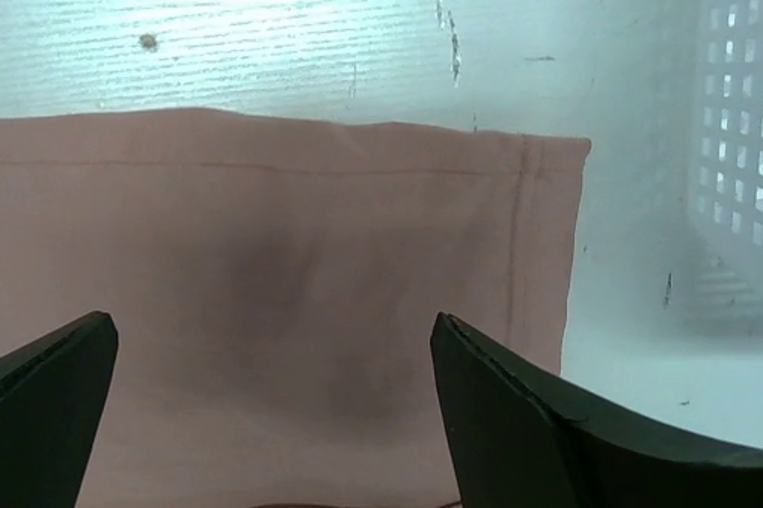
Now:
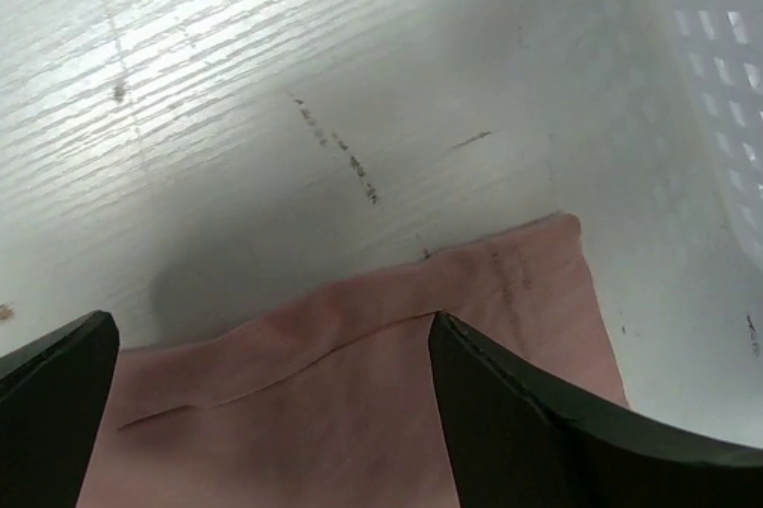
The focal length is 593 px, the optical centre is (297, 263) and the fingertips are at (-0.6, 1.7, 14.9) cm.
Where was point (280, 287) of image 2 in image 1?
[361, 111]
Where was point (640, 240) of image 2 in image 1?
[623, 182]
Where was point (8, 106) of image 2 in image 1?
out of view
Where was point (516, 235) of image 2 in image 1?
[544, 138]
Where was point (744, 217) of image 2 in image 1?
[698, 201]
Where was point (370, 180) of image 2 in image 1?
[459, 57]
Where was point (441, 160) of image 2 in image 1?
[513, 65]
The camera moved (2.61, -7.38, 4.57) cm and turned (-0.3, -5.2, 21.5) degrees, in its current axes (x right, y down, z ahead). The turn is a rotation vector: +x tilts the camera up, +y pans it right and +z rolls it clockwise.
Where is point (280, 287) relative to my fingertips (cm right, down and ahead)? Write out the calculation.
Match in image 1: (361, 111)
Lens distortion: small
Corrected for the turn = (361, 111) rotated by (0.3, 5.2, -21.5) degrees = (353, 83)
Shift in y = 83 − 287 = -204 px
Pixels from centre = 83 − 263 = -180 px
Depth = (focal length × move down − pixels from centre × move ahead) / shift = (593 × (-7.38) − (-180) × 4.57) / (-204) = (-4376.34 − (-822.6)) / (-204) = -3553.74 / (-204) = 17.4 cm
Right of the camera = (x − centre x) × depth / focal length = (280 − 297) × 17.4 / 593 = -0.5 cm
Down from the camera = (y − centre y) × depth / focal length = (287 − 263) × 17.4 / 593 = 0.7 cm
Offset = (right, down, depth) − fingertips = (-0.5, 0.7, 17.4) − (-0.6, 1.7, 14.9) = (0.1, -1.0, 2.5) cm
Between the fingers? no
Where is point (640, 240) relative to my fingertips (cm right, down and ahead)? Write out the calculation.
Match in image 1: (623, 182)
Lens distortion: small
Corrected for the turn = (623, 182) rotated by (0.3, 5.2, -21.5) degrees = (639, 44)
Shift in y = 44 − 240 = -196 px
Pixels from centre = 44 − 263 = -219 px
Depth = (focal length × move down − pixels from centre × move ahead) / shift = (593 × (-7.38) − (-219) × 4.57) / (-196) = (-4376.34 − (-1000.83)) / (-196) = -3375.51 / (-196) = 17.2 cm
Right of the camera ≈ 10.1 cm
Down from the camera ≈ -0.7 cm
Offset = (right, down, depth) − fingertips = (10.1, -0.7, 17.2) − (-0.6, 1.7, 14.9) = (10.7, -2.4, 2.3) cm
Between the fingers? no
